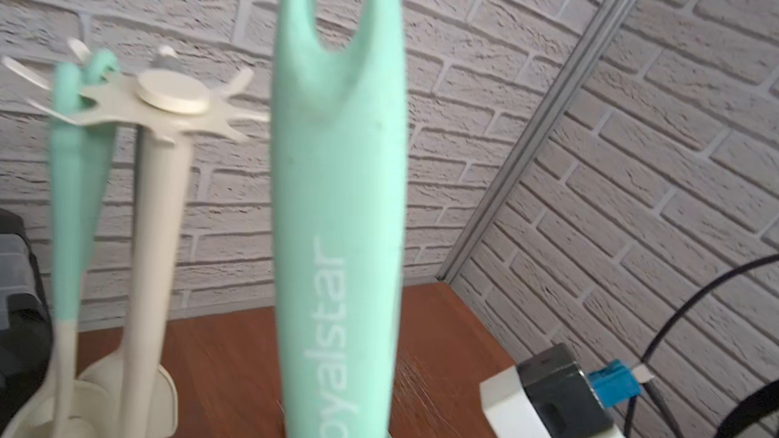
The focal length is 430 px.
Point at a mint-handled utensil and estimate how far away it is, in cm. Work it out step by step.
Pixel: (336, 93)
Edge pixels: (275, 259), (401, 259)
Apparent size = 401 - 275 = 126 px
Physical size: about 1.5 cm
Depth = focal length * physical size / apparent size = 430 * 1.5 / 126 = 5.1 cm
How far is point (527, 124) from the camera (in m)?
0.77
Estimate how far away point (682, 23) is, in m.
0.61
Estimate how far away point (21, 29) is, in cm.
35.4
